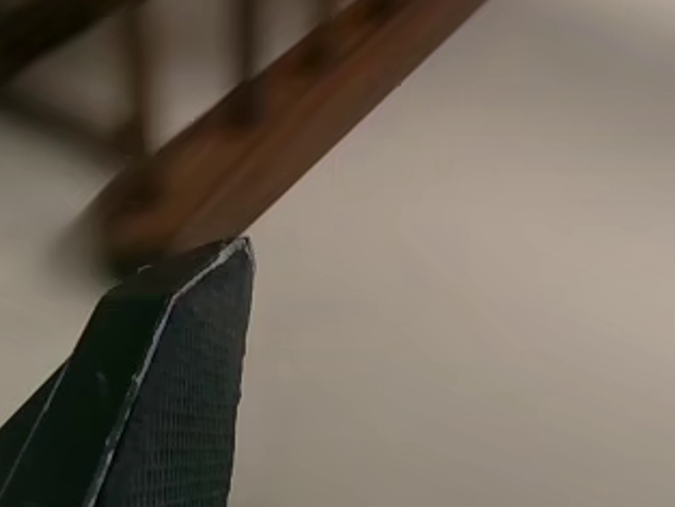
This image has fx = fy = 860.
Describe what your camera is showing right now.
A dark gripper finger with a textured face points up toward a blurry brown wooden frame with bars, in front of a plain pale surface.
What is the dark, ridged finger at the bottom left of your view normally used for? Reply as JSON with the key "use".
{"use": "gripping and holding objects"}
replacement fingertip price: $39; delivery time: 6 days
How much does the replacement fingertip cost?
The replacement fingertip costs $39.
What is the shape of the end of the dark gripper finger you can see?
Tapered, with an angled tip
Work out how far the surface at (87,251) is from the camera's viewpoint.
I'd estimate 21.1 centimetres.
